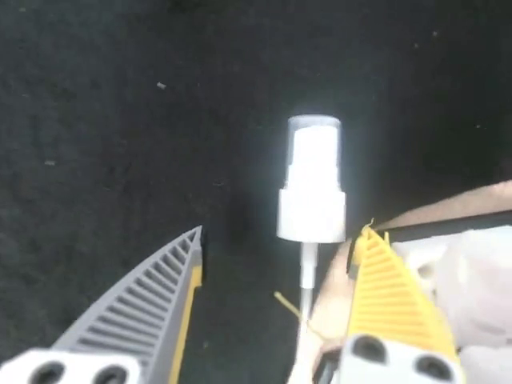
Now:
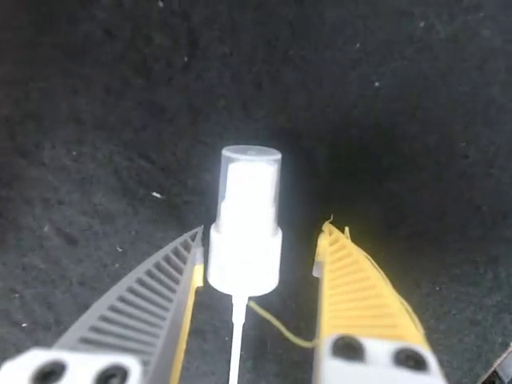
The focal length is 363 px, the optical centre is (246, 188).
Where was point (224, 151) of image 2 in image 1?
moved
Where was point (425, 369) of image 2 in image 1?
on the gripper
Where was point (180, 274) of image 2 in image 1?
on the gripper
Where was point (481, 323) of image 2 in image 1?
out of view
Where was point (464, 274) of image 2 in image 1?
out of view
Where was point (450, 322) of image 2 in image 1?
out of view
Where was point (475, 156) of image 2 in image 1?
out of view
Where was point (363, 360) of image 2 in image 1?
on the gripper
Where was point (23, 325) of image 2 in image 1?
out of view
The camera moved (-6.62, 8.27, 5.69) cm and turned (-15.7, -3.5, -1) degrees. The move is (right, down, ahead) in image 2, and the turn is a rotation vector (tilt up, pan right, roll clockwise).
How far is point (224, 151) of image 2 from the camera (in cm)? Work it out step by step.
Match in image 1: it moved, so can't triangulate
Depth ≈ 11.0 cm
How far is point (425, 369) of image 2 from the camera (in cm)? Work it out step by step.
Match in image 1: it moves with the camera, so can't triangulate
Depth ≈ 7.3 cm
